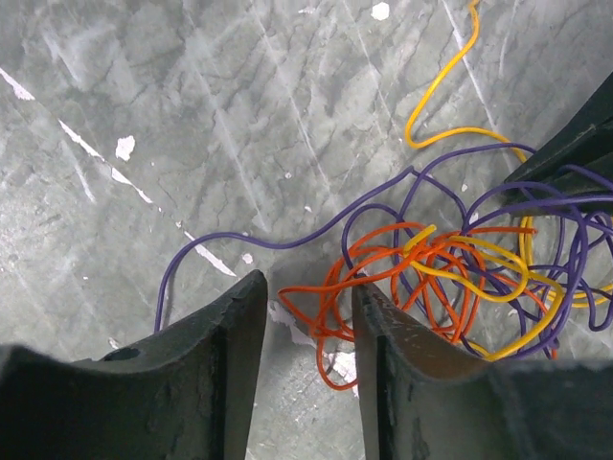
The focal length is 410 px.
Less than 8 inches from the camera: is that where point (270,199) is?
A: No
B: Yes
B
Less than 10 inches from the camera: is that where point (465,78) is?
A: Yes
B: No
A
Less than 14 inches from the camera: is that where point (528,314) is?
A: Yes
B: No
A
Less than 10 inches from the camera: is that where point (50,79) is?
A: No
B: Yes
B
